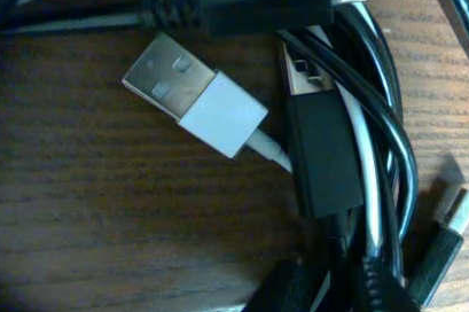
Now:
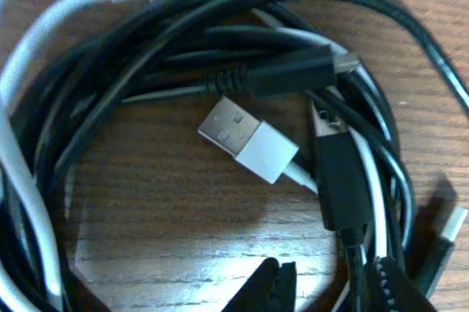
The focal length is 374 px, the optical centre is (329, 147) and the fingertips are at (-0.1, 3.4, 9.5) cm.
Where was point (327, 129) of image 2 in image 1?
[306, 85]
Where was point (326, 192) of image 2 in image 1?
[303, 170]
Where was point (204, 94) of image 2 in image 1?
[135, 29]
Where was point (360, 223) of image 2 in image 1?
[345, 208]
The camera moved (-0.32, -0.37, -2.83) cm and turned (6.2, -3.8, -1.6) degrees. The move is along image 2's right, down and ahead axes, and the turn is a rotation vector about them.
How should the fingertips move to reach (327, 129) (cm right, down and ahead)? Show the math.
In image 1: (306, 85)
Lens distortion: small
With the camera's turn undone = (306, 85) rotated by (-6.2, 3.8, 1.6) degrees = (332, 126)
Disparity in x = 332 − 327 = 5 px, too small to triangulate
Depth by eye ≈ 10.8 cm
Right of the camera = (x − centre x) × depth ÷ focal length = (327 − 329) × 10.8 ÷ 374 = -0.1 cm
Down from the camera = (y − centre y) × depth ÷ focal length = (129 − 147) × 10.8 ÷ 374 = -0.5 cm
From the fingertips = (right, down, depth) − fingertips = (-0.1, -0.5, 10.8) − (-0.1, 3.4, 9.5) = (0.0, -3.9, 1.3) cm
Between the fingers? no
